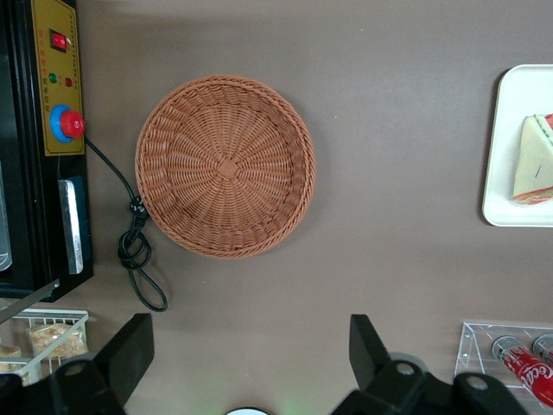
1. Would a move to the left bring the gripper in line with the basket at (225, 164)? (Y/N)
Y
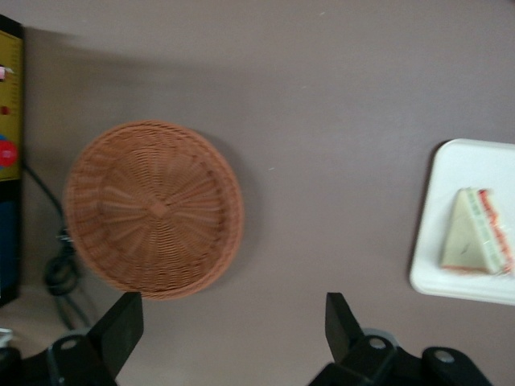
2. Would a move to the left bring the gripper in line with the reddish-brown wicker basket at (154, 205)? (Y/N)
Y
